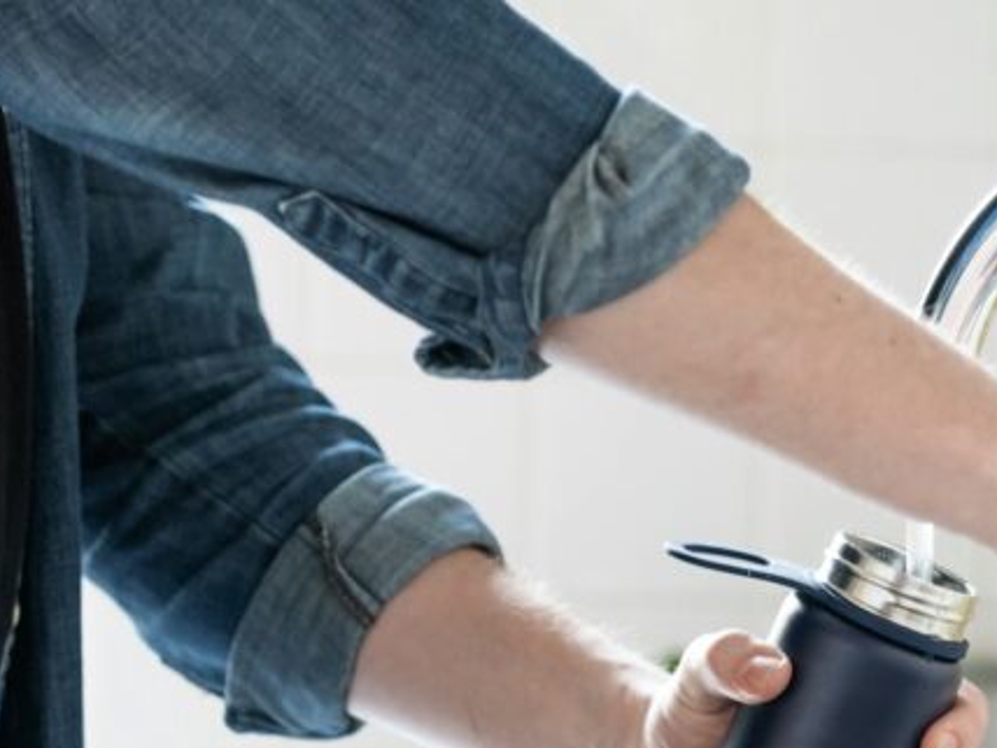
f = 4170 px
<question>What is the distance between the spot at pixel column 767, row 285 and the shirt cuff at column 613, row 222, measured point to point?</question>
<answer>0.06 metres</answer>
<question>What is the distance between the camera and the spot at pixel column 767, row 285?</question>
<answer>1.50 metres</answer>
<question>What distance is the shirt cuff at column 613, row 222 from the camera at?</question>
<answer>1.50 metres</answer>
